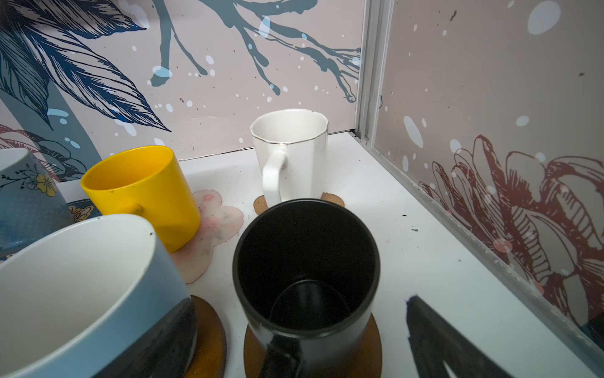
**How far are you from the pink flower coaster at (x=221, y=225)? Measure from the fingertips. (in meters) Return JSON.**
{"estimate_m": 0.215}

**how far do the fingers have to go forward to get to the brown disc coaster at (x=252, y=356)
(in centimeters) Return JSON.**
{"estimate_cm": 2.8}

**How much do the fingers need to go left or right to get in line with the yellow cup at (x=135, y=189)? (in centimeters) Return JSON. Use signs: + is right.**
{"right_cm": -14.9}

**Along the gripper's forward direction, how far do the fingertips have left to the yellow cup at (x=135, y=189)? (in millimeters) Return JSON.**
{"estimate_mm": 104}

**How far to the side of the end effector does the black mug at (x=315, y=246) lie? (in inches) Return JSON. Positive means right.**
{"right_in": 0.4}

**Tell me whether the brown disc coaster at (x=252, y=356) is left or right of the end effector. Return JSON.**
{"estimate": "left"}

